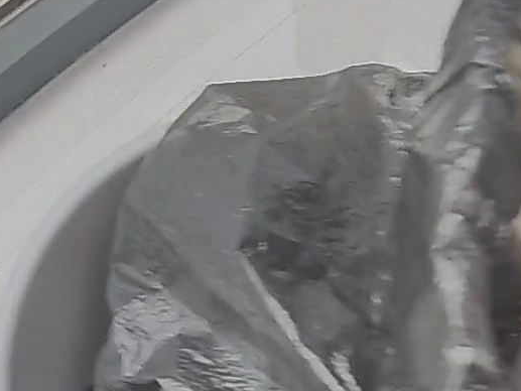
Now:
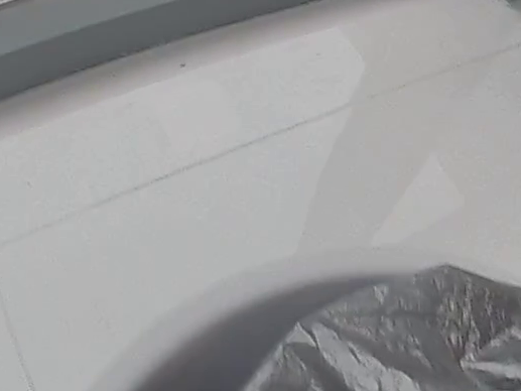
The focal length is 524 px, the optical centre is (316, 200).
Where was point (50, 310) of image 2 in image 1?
hidden
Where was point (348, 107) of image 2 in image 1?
[253, 46]
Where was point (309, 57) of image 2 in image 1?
[209, 17]
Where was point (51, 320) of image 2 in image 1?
hidden
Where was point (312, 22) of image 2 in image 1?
out of view
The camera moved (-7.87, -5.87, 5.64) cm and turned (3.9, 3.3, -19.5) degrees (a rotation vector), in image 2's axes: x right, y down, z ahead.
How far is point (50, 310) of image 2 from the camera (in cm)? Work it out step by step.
Same point in image 1: hidden, so can't triangulate
Depth by eye ≈ 37.1 cm
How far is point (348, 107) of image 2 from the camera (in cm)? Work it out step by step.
Same point in image 1: (253, 46)
Lens distortion: small
Without the rotation = (253, 46) rotated by (-3.9, -3.3, 19.5) degrees = (273, 66)
Disparity in x = 273 − 348 = -75 px
Pixels from centre = 273 − 316 = -43 px
Depth = (focal length × move right − pixels from centre × move ahead) / disparity = (524 × (-7.87) − (-43) × 5.64) / (-75) = (-4123.88 − (-242.52)) / (-75) = -3881.36 / (-75) = 51.8 cm
